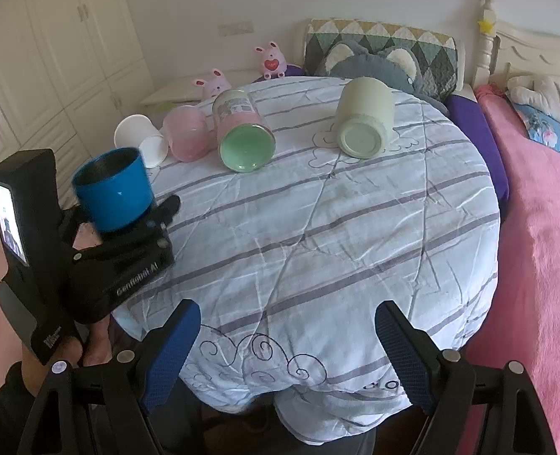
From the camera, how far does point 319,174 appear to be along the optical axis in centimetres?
28.5

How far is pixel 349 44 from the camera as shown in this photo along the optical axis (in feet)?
2.696

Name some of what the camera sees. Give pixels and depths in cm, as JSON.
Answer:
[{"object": "pale green cup", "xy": [363, 116], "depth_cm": 25.3}, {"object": "pink cup", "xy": [188, 137], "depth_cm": 31.4}, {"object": "white paper cup", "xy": [140, 139], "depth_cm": 31.5}, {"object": "green-based jar", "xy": [243, 133], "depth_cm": 27.2}, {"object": "striped cloth", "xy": [333, 221], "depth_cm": 23.6}, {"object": "blue cup", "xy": [117, 192], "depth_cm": 15.5}]

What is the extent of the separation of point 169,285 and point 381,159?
269 mm

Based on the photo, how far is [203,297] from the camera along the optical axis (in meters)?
0.206

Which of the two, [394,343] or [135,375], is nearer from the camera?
[135,375]

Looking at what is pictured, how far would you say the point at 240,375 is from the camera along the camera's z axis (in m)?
0.191

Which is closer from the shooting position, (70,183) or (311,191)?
(311,191)

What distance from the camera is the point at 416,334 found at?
0.261ft

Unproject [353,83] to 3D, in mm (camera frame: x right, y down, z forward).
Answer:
(96, -191, 295)

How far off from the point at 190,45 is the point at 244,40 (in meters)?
0.441

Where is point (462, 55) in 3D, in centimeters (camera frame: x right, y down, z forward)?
(74.0, -72.2, 68.6)

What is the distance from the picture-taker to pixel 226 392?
0.792 feet

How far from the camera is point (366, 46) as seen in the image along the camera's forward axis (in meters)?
0.831

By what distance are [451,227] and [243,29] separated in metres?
1.538

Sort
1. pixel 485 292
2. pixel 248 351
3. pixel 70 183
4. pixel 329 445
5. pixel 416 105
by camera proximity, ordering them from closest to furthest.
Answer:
pixel 248 351 → pixel 485 292 → pixel 329 445 → pixel 416 105 → pixel 70 183

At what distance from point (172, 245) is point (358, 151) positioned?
0.233 metres

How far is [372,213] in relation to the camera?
0.771 ft
